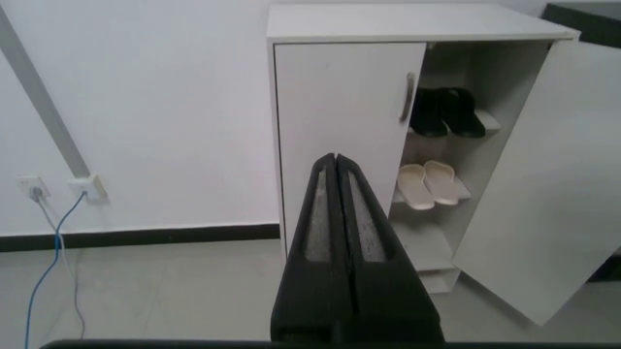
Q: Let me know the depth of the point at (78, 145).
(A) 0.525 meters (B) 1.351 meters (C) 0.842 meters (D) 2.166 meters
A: (C)
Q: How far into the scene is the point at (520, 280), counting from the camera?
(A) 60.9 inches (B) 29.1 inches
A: (B)
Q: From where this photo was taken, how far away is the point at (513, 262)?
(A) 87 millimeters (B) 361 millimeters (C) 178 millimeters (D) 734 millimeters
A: (D)
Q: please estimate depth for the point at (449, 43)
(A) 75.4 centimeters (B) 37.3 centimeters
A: (A)
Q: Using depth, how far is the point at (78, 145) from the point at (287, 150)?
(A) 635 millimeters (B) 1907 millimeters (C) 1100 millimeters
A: (A)
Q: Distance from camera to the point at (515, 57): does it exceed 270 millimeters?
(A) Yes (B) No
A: (A)
